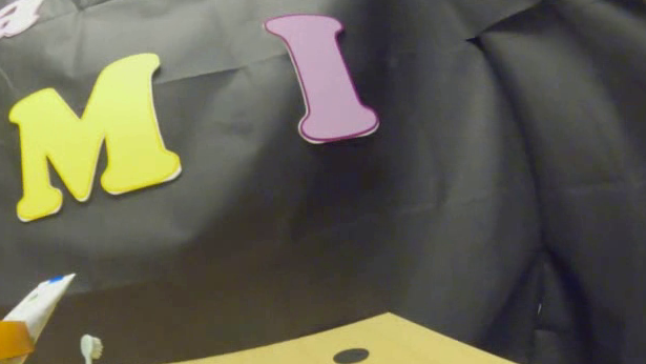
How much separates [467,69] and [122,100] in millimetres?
709

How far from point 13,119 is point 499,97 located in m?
1.03

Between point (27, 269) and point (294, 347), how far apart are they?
1.692 feet

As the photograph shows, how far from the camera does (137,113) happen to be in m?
0.54

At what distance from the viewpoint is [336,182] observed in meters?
0.58

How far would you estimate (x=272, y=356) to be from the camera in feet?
1.49

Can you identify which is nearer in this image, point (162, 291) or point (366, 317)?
point (162, 291)

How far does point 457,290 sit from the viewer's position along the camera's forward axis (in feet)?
1.94

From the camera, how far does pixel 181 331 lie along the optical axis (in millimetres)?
478

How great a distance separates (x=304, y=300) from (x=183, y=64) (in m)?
0.55

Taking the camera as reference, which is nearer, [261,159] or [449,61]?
[261,159]

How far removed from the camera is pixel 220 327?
1.632 ft

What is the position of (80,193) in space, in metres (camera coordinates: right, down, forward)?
(-0.423, 0.005, 0.487)

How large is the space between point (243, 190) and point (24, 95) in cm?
56.2

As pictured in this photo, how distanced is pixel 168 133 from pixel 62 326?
0.45 m

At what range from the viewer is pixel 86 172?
1.634 feet

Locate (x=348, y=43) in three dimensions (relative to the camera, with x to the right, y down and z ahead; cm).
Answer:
(6.5, -31.2, 62.2)

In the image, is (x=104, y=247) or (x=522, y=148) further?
(x=522, y=148)

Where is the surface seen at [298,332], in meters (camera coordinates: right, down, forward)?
(-0.033, 0.293, 0.530)

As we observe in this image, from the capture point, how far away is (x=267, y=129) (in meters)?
0.57

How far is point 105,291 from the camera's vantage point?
451mm
